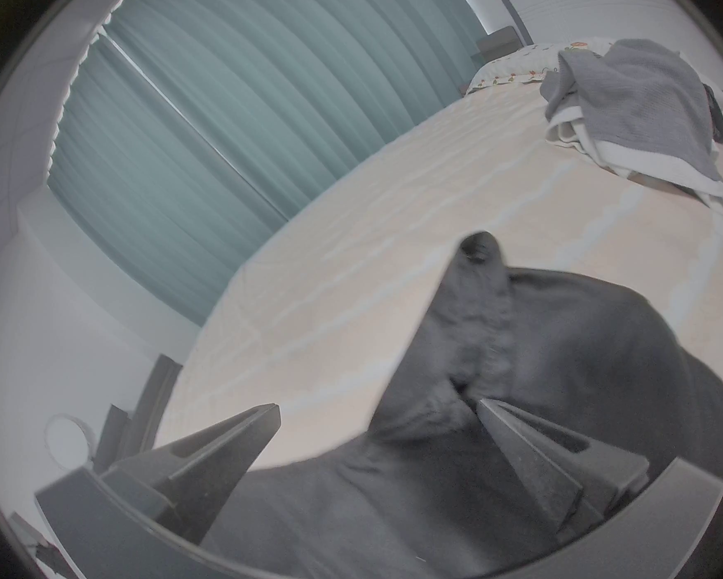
the surface at (383,380) distance to camera: 5.6 inches
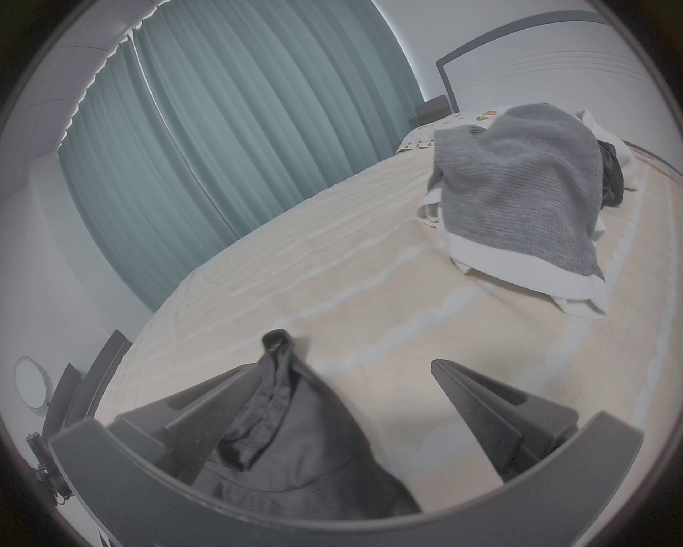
the surface at (319,322) distance to camera: 7.0 inches
